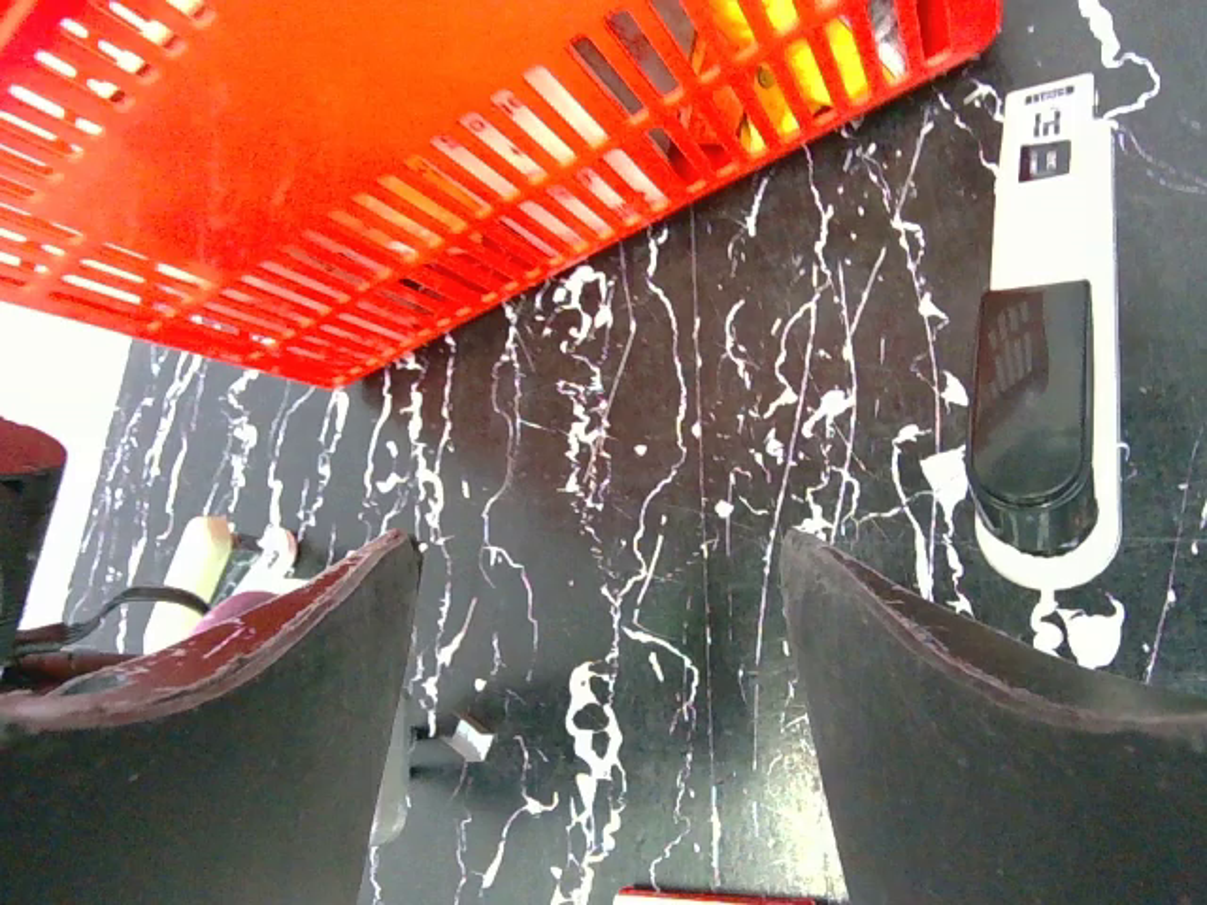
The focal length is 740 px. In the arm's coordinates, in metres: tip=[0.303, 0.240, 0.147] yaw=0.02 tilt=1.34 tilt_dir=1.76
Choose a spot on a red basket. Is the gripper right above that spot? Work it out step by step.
Red basket: at (295, 187)
Where the gripper would land: (840, 643)
Error right in the picture ≈ -0.137 m
Error up in the picture ≈ 0.168 m
Picture right, in the arm's axes = (cos(yaw), sin(yaw)) = (cos(0.02), sin(0.02)) = (1.000, 0.020)
Picture up, in the arm's axes = (-sin(yaw), cos(yaw)) = (-0.020, 1.000)
Move = error right × picture right + error up × picture up = -0.137 × (1.000, 0.020) + 0.168 × (-0.020, 1.000) = (-0.140, 0.165) m
New position = tip + move = (0.303, 0.240) + (-0.140, 0.165) = (0.163, 0.405) m
Distance to move = √((-0.140)² + 0.165²) = 0.216 m
Lined up (within 0.02 m)? 0.216 ≥ 0.02, so no
